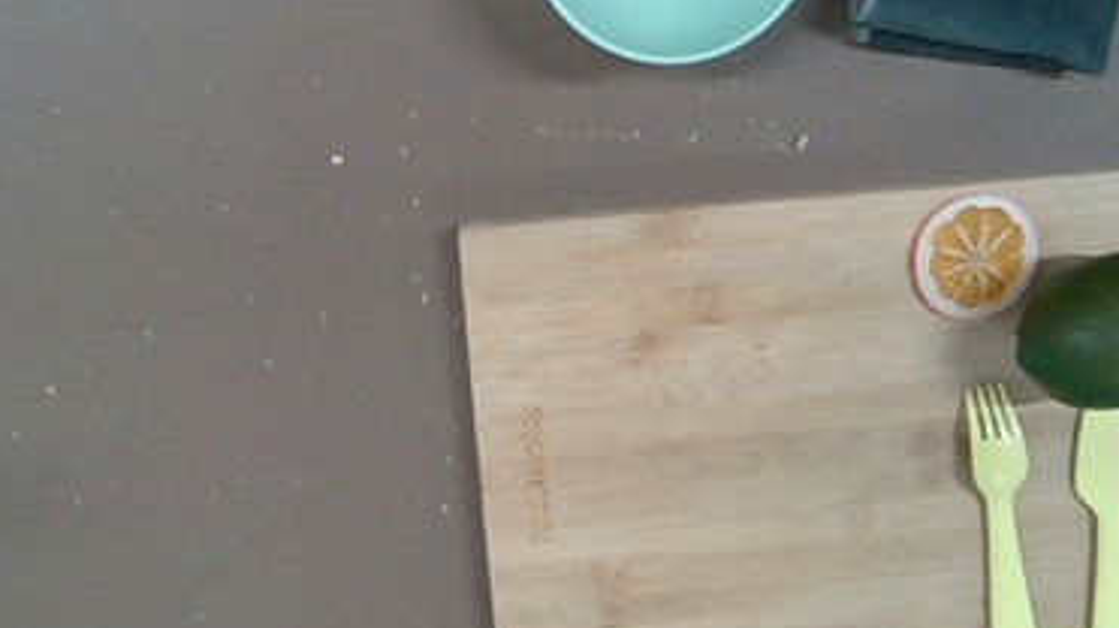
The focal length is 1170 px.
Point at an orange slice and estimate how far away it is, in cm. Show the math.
Position in the image: (975, 249)
Edges: (912, 256), (1036, 256)
Apparent size = 1036 - 912 = 124 px
Actual size ≈ 5.7 cm
Distance = focal length × actual size / apparent size = 1170 × 5.7 / 124 = 53.8 cm
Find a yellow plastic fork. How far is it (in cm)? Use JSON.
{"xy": [996, 445], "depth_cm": 54.1}
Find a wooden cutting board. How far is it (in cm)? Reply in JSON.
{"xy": [722, 436], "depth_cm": 55.0}
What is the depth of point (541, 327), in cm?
53.9
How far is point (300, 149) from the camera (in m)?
0.53
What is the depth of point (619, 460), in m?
0.55
